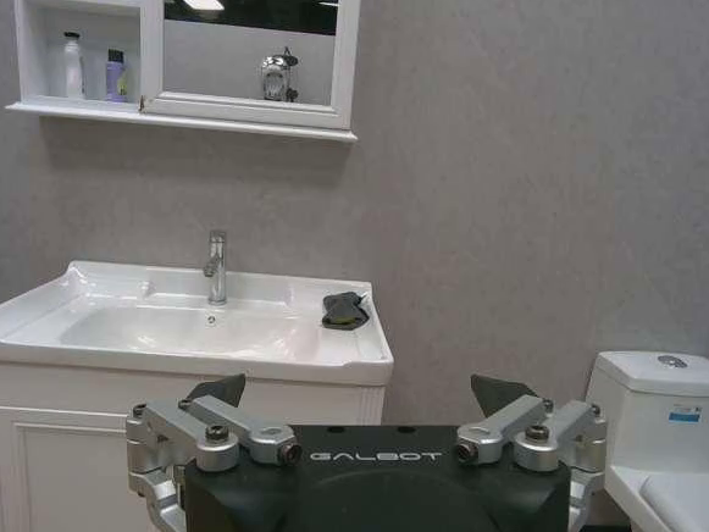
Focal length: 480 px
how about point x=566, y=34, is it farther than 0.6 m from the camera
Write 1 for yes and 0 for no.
1
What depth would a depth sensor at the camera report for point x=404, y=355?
1.38 m from the camera.
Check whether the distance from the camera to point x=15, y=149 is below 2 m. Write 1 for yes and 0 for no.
1
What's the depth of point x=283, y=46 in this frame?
Depth: 1.11 m.
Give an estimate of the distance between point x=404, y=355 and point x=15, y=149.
They're about 1.17 m apart.
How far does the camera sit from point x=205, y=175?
The depth is 1.23 m.
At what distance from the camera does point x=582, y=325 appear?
Close to 1.37 m.
